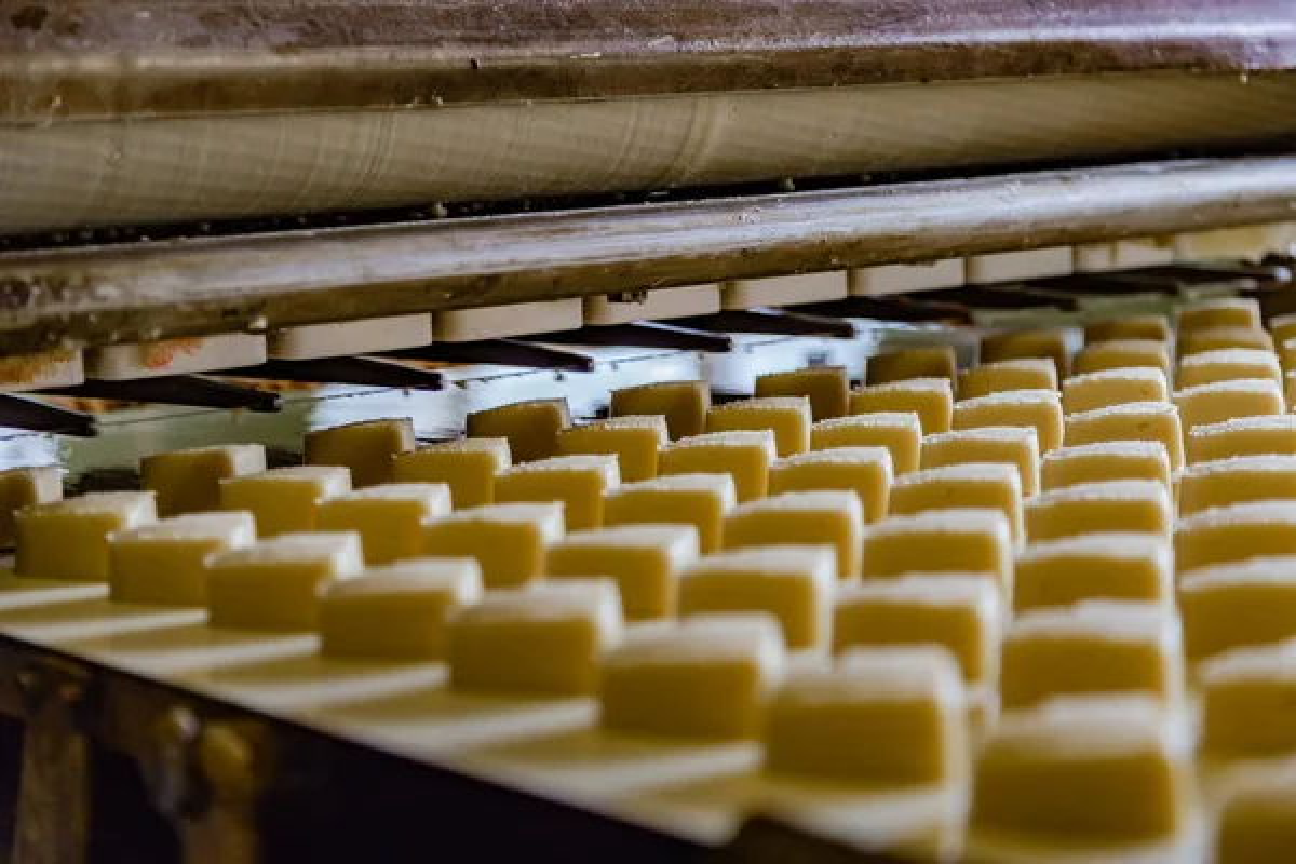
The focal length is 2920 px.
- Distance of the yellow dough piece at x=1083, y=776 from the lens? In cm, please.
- 55.9 centimeters
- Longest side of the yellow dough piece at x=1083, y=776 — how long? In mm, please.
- 42 millimeters
